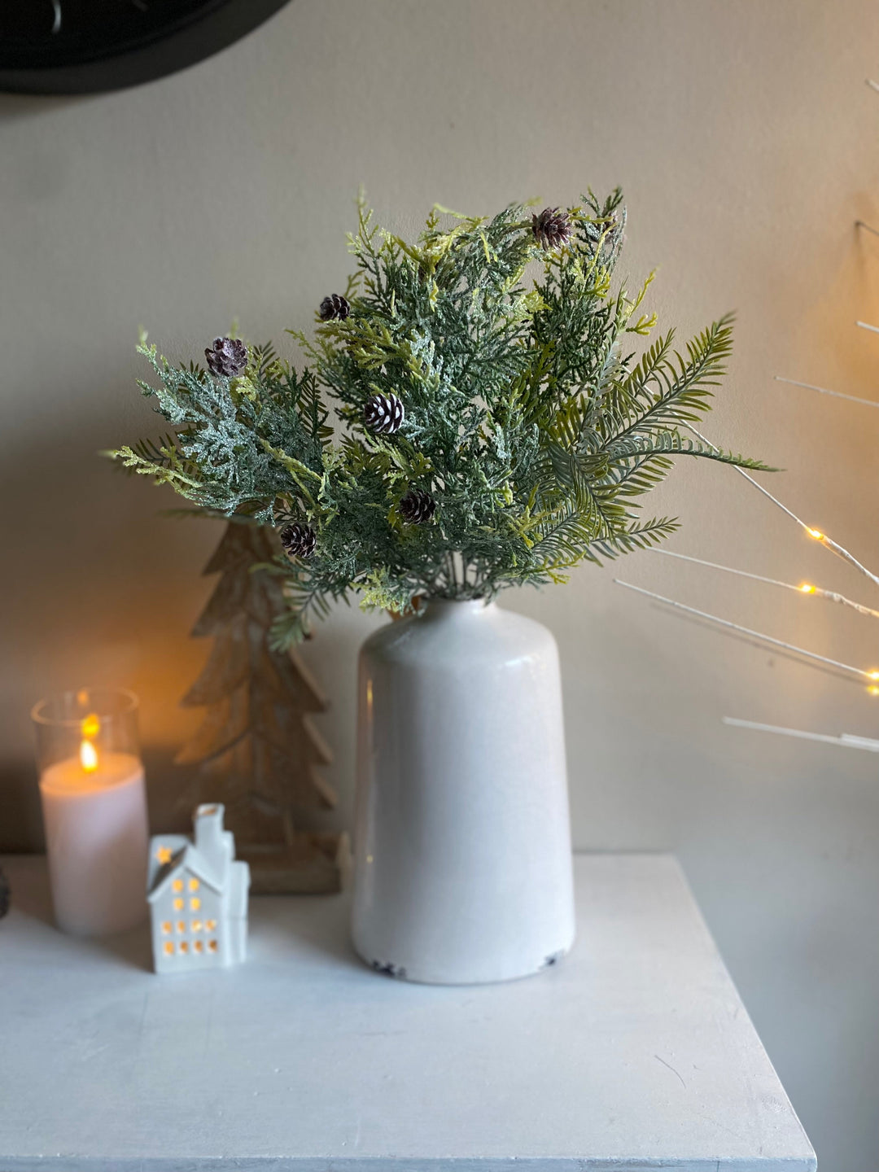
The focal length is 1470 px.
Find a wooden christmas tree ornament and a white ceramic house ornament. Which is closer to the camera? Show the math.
Wooden christmas tree ornament: at (258, 727), depth: about 103.0 cm
White ceramic house ornament: at (197, 897), depth: about 93.6 cm
Compare the depths: 93.6 < 103.0
Closer to the camera: white ceramic house ornament
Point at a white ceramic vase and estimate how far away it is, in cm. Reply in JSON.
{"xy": [462, 797], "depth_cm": 89.7}
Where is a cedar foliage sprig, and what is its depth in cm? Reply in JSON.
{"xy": [468, 420], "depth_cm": 84.6}
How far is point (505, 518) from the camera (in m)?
0.842
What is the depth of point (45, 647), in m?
1.079
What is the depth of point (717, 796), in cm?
108.4
